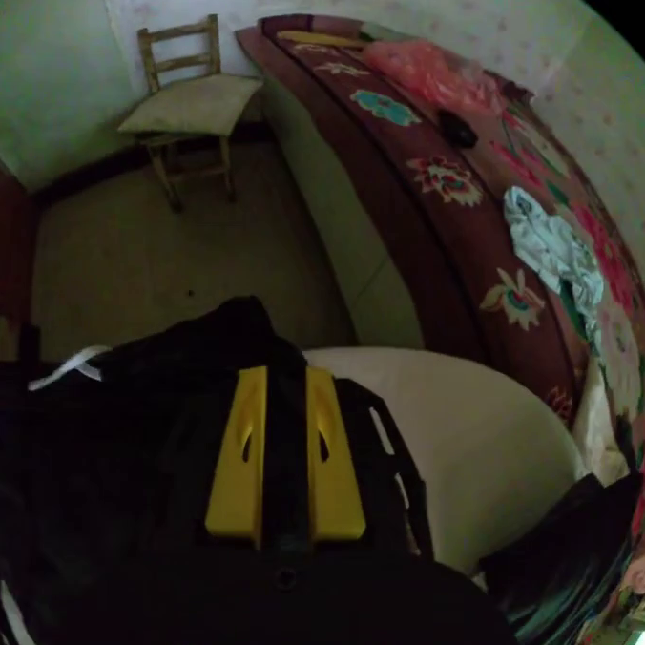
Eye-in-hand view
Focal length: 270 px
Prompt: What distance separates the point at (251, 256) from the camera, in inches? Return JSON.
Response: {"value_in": 40.2}

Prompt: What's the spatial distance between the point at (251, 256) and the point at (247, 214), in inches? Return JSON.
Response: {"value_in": 9.0}

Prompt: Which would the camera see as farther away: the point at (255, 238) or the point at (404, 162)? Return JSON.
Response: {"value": "point at (255, 238)"}

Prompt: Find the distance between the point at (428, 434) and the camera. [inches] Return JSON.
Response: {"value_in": 9.2}

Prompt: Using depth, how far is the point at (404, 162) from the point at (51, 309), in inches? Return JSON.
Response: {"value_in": 52.9}

